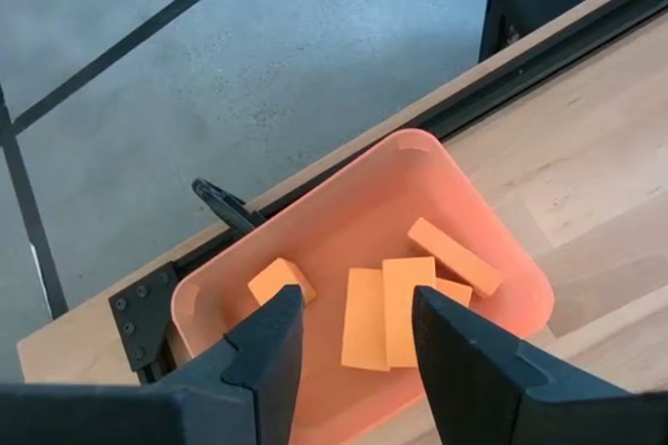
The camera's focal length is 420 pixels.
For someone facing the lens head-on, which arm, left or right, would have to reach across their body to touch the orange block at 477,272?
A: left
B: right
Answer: B
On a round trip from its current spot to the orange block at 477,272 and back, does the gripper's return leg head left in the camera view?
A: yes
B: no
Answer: A
